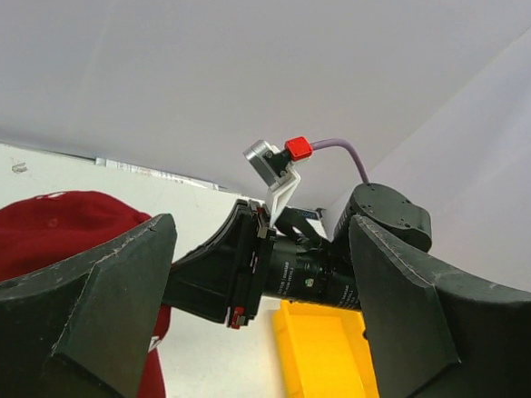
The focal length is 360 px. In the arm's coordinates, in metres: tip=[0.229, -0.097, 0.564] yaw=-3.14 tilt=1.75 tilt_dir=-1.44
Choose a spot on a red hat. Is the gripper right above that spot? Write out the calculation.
Red hat: pixel (54, 230)
Going straight down, the gripper lands: below the image
Offset right in the image ~ -0.084 m
Offset up in the image ~ 0.084 m
Image right, in the arm's axes = (cos(yaw), sin(yaw)) = (cos(-3.14), sin(-3.14)) = (-1.000, -0.002)
Image up, in the arm's axes = (-sin(yaw), cos(yaw)) = (0.002, -1.000)
Move = offset right * image right + offset up * image up = -0.084 * (-1.000, -0.002) + 0.084 * (0.002, -1.000) = (0.084, -0.084) m
Goal = tip + move = (0.229, -0.097) + (0.084, -0.084) = (0.313, -0.181) m
Distance to move = sqrt(0.084**2 + (-0.084)**2) = 0.119 m
Lined up (within 0.02 m)? 0.119 >= 0.02, so no
